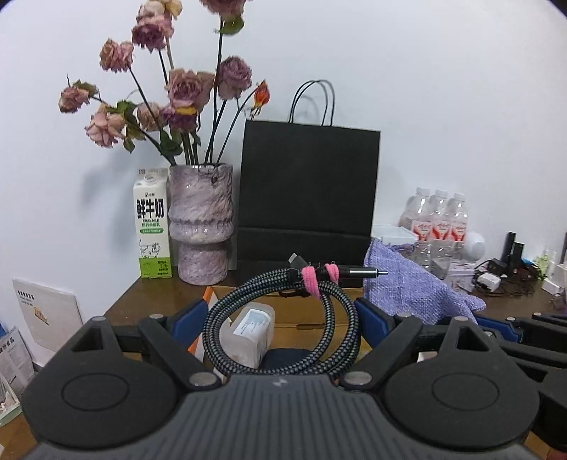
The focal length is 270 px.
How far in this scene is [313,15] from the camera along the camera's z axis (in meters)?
0.46

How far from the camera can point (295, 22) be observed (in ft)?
1.52

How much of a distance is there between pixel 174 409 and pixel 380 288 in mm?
160

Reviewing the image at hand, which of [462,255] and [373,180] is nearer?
[373,180]

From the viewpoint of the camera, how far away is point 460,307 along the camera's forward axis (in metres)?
0.15

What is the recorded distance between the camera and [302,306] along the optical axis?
39.4cm

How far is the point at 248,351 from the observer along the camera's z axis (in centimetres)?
27.9

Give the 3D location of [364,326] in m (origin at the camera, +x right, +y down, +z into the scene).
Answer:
(0.042, 0.046, 0.125)

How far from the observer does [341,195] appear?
0.47 meters

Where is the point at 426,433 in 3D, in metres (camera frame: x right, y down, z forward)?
(0.029, 0.039, 0.036)

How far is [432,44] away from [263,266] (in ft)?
2.31

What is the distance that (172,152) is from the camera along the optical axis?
1.430ft

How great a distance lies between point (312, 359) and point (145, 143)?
0.61m

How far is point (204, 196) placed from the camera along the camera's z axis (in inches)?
18.07

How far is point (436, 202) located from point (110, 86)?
88.0 cm

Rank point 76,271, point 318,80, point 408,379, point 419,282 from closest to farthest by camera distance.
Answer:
1. point 408,379
2. point 419,282
3. point 318,80
4. point 76,271

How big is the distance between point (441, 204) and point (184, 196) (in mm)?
590

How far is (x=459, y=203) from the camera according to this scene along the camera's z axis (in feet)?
1.85

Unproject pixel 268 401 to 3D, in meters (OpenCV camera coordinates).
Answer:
(-0.003, 0.037, 0.051)

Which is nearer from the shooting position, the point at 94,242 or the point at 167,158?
the point at 167,158

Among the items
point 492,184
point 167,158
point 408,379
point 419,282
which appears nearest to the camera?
point 408,379

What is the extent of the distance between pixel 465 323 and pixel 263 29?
652mm
